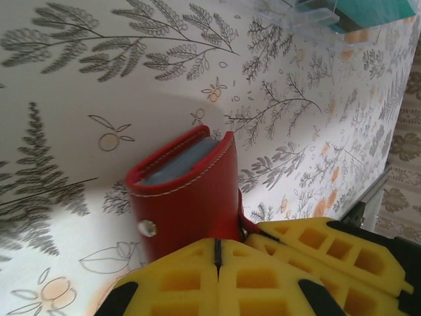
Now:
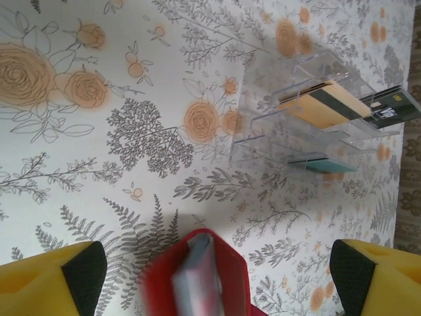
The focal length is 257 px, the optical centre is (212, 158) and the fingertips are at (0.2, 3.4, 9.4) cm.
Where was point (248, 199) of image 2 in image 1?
[226, 77]
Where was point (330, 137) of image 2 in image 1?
out of view
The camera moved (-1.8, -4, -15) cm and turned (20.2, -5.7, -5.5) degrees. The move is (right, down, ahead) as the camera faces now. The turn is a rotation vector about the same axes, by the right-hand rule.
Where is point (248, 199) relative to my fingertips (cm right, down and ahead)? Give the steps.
In image 1: (226, 77)
Lens distortion: small
With the camera's turn undone = (226, 77) rotated by (-20.2, 5.7, 5.5) degrees = (254, 173)
Disparity in y = 173 - 199 = -26 px
Pixels from centre = 173 - 158 = 15 px
Depth = (focal length * move down - pixels from centre * move ahead) / disparity = (257 * (-4) - 15 * (-15)) / (-26) = (-1028 - (-225)) / (-26) = -803 / (-26) = 30.9 cm
Right of the camera = (x - centre x) * depth / focal length = (248 - 212) * 30.9 / 257 = 4.3 cm
Down from the camera = (y - centre y) * depth / focal length = (199 - 158) * 30.9 / 257 = 4.9 cm
From the fingertips = (right, down, depth) - fingertips = (4.3, 4.9, 30.9) - (0.2, 3.4, 9.4) = (4.1, 1.5, 21.5) cm
Would the fingertips close on that exact spot? no
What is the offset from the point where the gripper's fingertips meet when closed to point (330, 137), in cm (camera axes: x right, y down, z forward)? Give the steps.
In image 1: out of view, so can't triangulate
Estimated depth: about 30.1 cm
Right of the camera = (x - centre x) * depth / focal length = (330 - 212) * 30.1 / 257 = 13.8 cm
Down from the camera = (y - centre y) * depth / focal length = (137 - 158) * 30.1 / 257 = -2.5 cm
From the fingertips = (right, down, depth) - fingertips = (13.8, -2.5, 30.1) - (0.2, 3.4, 9.4) = (13.6, -5.9, 20.7) cm
Would the fingertips close on that exact spot? no
